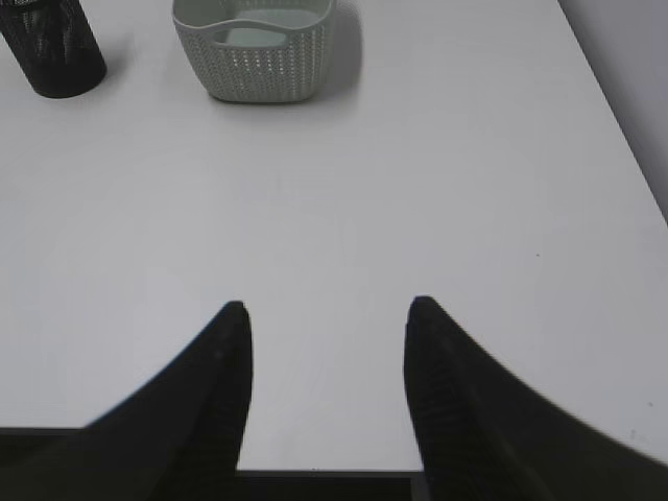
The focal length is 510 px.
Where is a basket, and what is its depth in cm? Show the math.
Position in the image: (254, 51)
Edge pixels: (185, 51), (330, 51)
Apparent span = 330 - 185 = 145 px
True span ≈ 13.4 cm
Distance from the camera = focal length · true span / apparent span = 510 · 13.4 / 145 = 47.1 cm
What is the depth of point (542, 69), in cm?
53.3
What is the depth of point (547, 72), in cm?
52.9
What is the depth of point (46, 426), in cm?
31.7
